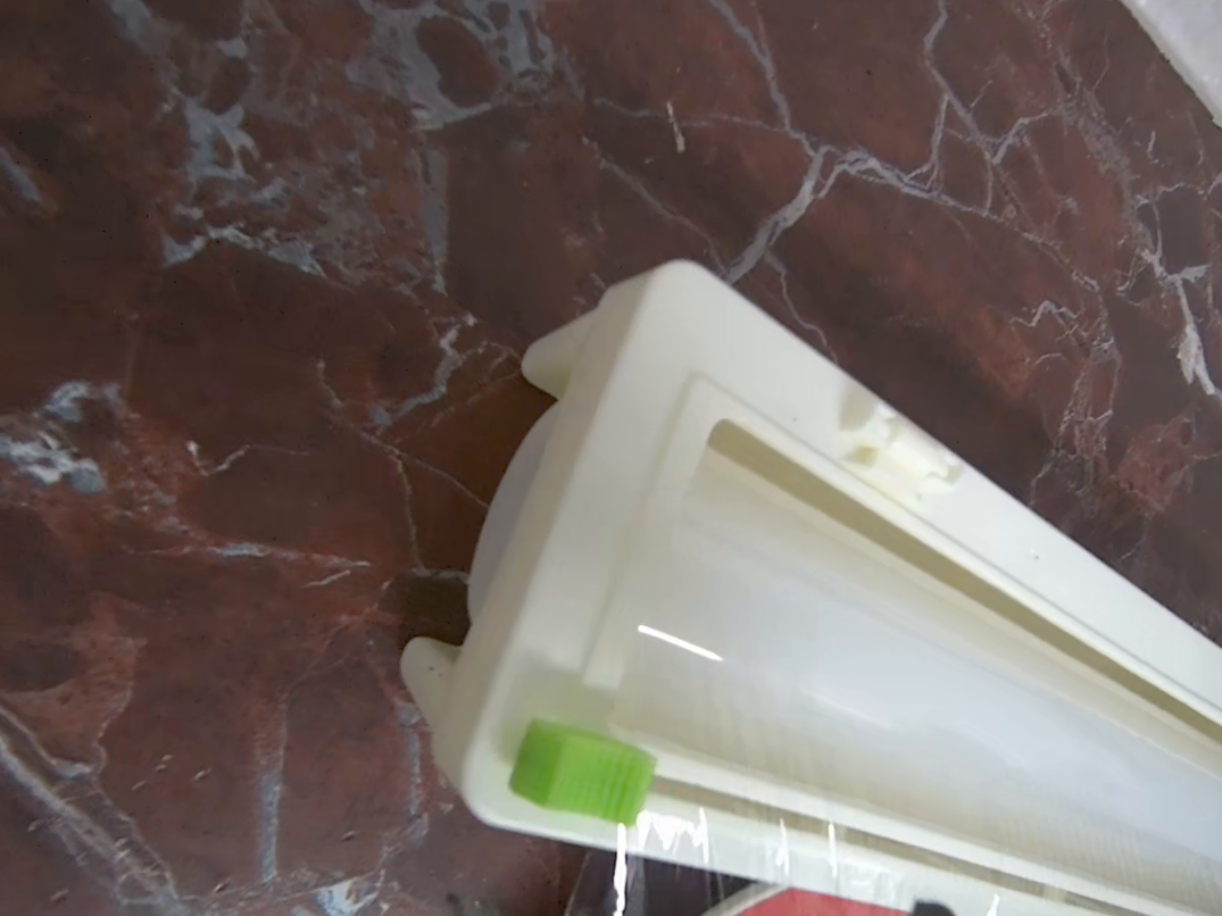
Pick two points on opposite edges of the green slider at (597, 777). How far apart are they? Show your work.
Actual size: about 2.1 cm
Opposite edges: (518, 755), (647, 792)
Size in pixels = sqrt((647 - 518)^2 + (792 - 755)^2) = 134 px
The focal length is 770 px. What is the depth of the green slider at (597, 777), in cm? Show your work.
Distance from the camera = focal length * actual size / size in pixels = 770 * 2.1 / 134 = 12.1 cm
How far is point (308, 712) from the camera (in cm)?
17.2
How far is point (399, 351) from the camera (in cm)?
17.8
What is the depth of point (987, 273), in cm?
28.3
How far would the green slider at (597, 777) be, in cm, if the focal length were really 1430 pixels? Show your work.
Distance from the camera = focal length * actual size / size in pixels = 1430 * 2.1 / 134 = 22.4 cm
